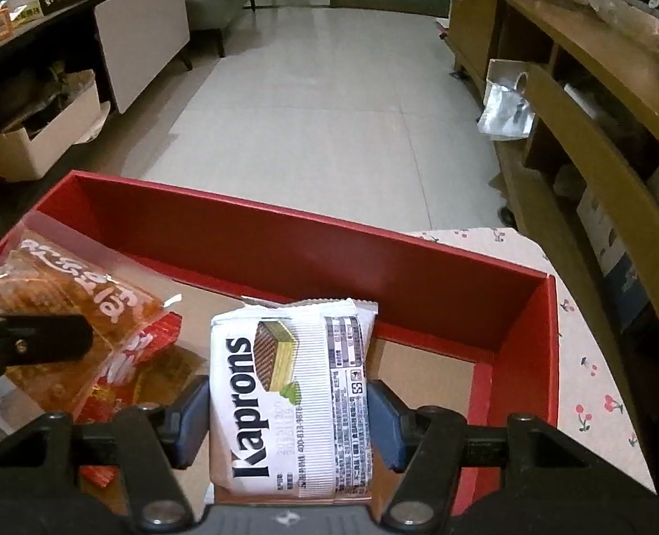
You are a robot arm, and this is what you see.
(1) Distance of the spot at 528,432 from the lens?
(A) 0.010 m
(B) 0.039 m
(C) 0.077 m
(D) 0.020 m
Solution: C
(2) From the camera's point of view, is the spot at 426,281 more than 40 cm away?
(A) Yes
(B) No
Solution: B
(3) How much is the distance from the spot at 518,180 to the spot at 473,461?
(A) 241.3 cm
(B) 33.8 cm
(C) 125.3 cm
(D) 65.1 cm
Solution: D
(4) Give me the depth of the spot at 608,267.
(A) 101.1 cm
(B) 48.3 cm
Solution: B
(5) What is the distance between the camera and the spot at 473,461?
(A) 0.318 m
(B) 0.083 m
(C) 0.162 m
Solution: B
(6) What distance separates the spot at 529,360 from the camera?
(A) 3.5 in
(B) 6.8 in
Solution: B
